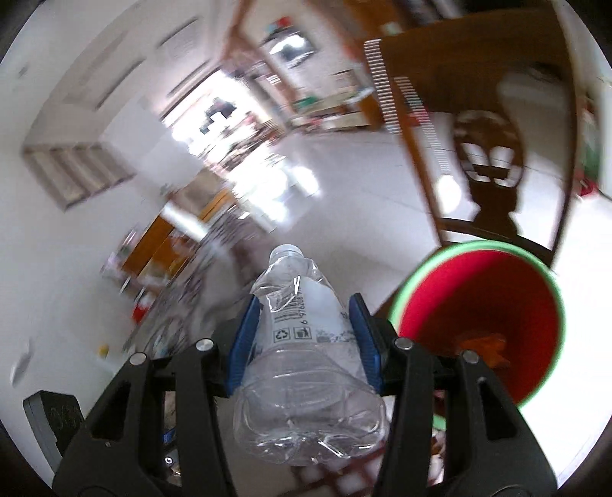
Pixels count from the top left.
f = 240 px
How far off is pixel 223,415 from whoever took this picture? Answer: 0.8 ft
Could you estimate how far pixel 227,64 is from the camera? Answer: 12.8 ft
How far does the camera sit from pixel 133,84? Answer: 6.5 ft
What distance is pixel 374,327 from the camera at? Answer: 0.3 ft
